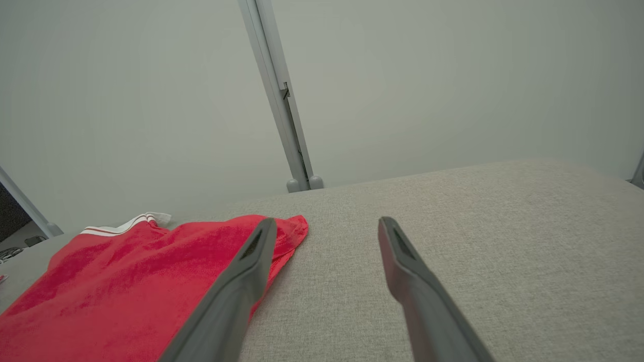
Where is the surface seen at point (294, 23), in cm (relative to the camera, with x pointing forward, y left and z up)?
(59.6, 6.2, 35.7)

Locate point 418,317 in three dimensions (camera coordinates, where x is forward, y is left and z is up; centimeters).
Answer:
(6.9, -2.8, -3.9)

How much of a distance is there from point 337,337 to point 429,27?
2.131 feet

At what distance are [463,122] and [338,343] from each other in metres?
0.654

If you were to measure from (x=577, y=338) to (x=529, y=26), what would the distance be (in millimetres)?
674

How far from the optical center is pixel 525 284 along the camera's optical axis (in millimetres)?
192

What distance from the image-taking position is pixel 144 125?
0.718 m

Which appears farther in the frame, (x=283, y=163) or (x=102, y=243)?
(x=283, y=163)

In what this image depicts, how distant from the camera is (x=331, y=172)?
29.23 inches

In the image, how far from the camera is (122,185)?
80.4 cm

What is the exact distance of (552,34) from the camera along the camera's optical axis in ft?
1.848

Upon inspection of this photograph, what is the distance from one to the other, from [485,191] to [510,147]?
1.548 ft

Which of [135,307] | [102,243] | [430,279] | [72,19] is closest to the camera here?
[430,279]

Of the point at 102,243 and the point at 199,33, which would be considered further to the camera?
the point at 199,33

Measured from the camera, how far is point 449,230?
0.872 ft

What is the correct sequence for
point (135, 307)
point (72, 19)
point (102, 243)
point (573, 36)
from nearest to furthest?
point (135, 307) → point (102, 243) → point (573, 36) → point (72, 19)

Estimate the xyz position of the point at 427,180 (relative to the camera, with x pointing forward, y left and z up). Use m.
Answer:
(0.382, -0.159, 0.001)

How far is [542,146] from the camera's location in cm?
66.8

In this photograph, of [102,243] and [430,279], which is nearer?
[430,279]

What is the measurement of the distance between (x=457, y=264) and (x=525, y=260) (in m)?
0.057

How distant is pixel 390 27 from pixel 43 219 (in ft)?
4.316

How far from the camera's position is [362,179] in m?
0.746

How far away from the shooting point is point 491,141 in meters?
0.673
